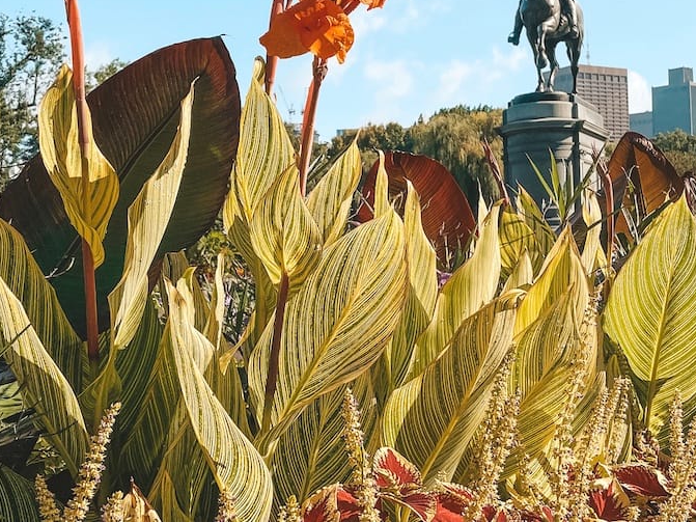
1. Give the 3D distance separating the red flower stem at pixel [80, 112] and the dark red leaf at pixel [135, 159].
Approximately 0.34 metres.
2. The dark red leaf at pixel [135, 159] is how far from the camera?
Approximately 1.75 metres.
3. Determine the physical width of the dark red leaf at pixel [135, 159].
Approximately 0.24 metres.
